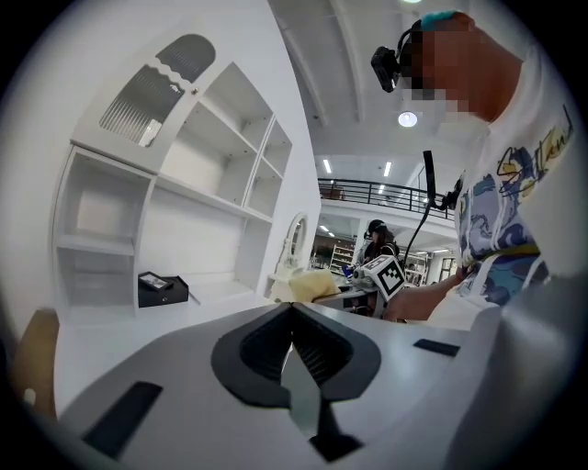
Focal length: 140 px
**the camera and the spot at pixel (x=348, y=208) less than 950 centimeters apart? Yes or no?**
yes

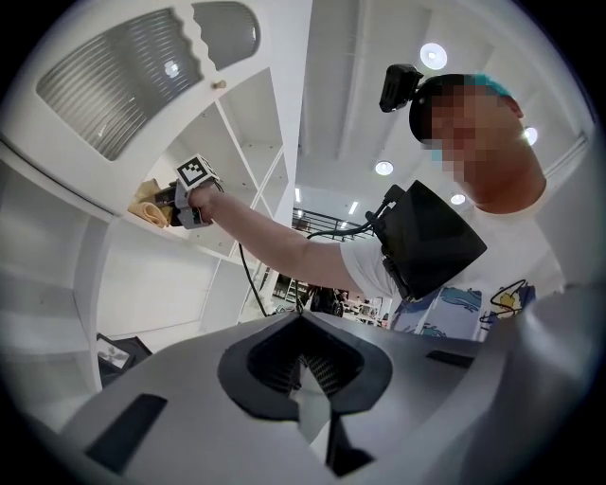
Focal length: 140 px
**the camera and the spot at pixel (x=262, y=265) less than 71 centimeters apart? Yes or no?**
no

